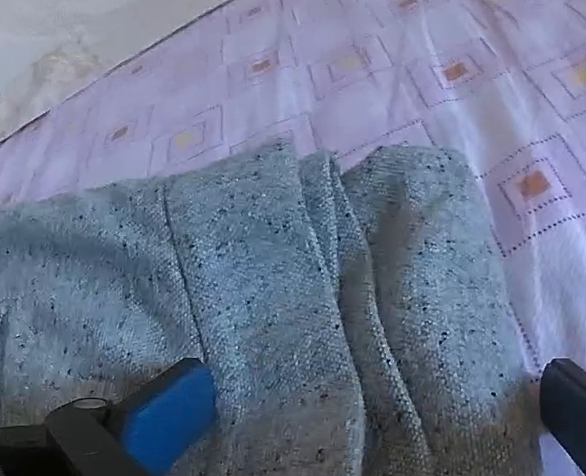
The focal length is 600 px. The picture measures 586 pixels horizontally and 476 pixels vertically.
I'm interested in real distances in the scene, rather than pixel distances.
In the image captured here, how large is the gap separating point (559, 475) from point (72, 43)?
0.429m

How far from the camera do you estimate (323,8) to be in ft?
1.064

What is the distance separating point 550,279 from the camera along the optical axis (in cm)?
15.2

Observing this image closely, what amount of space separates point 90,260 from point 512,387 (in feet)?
0.404

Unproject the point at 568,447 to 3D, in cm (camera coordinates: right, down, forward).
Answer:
(5.1, 4.0, 10.2)

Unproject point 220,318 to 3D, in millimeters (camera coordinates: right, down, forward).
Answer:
(-19, 21, 157)

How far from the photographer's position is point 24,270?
7.16 inches

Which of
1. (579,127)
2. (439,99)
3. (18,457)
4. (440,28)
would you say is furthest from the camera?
(440,28)

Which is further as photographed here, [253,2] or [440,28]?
[253,2]

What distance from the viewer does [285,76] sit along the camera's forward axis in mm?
283

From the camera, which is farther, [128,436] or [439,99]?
[439,99]

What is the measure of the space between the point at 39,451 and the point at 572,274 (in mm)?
134

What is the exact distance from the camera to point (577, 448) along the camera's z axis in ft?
0.322

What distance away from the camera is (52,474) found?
0.084 m

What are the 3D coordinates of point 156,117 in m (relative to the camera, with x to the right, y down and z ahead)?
(-0.072, -0.062, 0.308)

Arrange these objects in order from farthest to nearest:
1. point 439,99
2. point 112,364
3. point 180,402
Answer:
1. point 439,99
2. point 112,364
3. point 180,402

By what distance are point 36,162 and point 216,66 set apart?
0.123 metres

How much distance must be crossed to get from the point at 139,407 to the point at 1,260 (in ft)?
0.374

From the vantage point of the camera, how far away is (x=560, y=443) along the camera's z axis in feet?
0.369

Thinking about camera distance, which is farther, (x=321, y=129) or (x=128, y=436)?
(x=321, y=129)

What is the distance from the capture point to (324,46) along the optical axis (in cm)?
28.9

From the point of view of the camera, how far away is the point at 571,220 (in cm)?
16.2

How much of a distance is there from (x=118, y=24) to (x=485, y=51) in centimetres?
28.9
